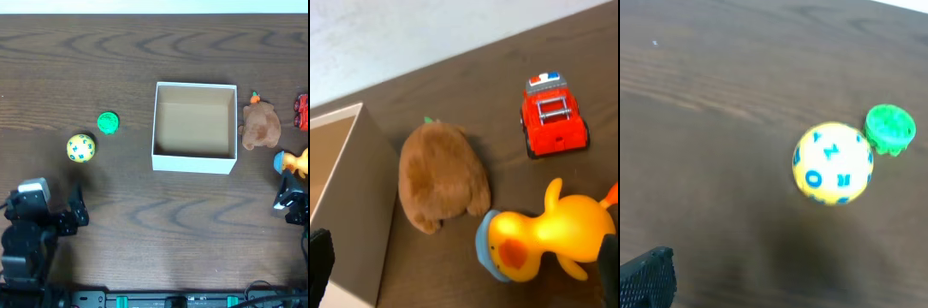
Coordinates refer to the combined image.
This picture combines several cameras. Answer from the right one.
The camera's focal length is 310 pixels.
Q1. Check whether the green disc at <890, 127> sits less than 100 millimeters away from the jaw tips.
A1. no

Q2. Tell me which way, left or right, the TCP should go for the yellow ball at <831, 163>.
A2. right

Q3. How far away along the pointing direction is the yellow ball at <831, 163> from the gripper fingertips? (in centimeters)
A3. 12.6 centimeters

